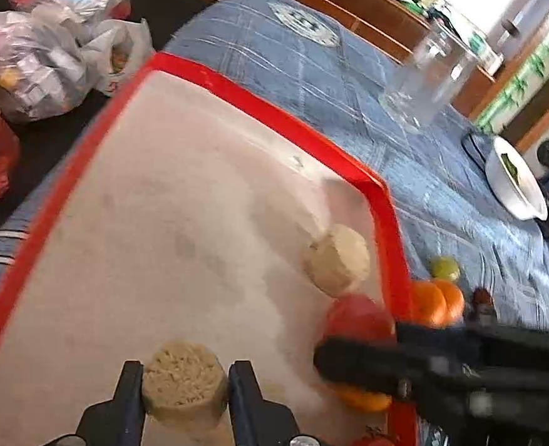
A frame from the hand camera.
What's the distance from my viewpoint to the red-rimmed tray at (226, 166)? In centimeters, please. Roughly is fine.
25cm
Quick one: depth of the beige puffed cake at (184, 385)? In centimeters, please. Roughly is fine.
10cm
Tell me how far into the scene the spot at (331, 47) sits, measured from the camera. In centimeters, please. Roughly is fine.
54cm
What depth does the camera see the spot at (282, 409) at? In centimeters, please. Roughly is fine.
9cm
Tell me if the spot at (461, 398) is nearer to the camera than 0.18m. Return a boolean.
true
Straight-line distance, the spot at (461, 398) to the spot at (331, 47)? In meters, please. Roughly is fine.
0.55m
